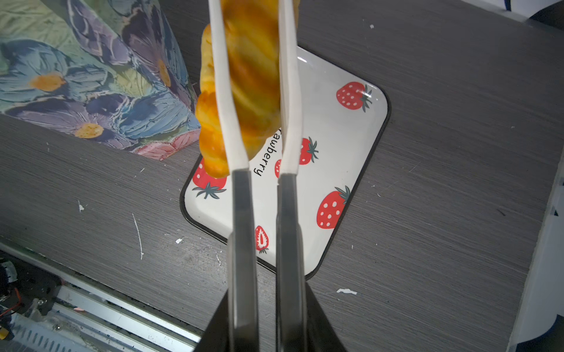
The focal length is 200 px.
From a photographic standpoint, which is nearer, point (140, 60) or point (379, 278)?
point (140, 60)

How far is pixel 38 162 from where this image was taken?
369mm

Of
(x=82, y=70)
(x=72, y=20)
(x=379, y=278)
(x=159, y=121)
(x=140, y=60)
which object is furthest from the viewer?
(x=379, y=278)

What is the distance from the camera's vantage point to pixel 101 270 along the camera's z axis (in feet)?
1.17

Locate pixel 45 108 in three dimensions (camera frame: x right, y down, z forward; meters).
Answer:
(-0.190, -0.054, 0.165)

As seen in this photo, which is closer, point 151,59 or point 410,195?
point 151,59

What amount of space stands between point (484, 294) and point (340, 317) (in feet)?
0.82

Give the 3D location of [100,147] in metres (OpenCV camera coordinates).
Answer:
(-0.321, -0.052, 0.369)

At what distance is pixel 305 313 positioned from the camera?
6.6 cm

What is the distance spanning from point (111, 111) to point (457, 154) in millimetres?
522

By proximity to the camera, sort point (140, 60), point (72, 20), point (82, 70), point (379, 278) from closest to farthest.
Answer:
point (72, 20)
point (82, 70)
point (140, 60)
point (379, 278)

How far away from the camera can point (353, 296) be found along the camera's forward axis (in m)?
0.34

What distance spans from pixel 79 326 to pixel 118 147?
32.3 cm

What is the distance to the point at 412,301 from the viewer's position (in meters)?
0.34

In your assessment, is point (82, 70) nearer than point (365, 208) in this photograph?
Yes

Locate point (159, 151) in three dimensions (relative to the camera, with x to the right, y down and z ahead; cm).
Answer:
(-18.7, -4.1, 32.9)

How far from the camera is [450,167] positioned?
1.154 feet

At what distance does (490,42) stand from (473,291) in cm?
41.8

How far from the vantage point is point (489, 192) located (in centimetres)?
34.7

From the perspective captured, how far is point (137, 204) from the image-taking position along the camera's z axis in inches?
14.23

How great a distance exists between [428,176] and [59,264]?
0.69 m

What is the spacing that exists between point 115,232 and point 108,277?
0.07m

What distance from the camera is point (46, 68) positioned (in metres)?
0.14
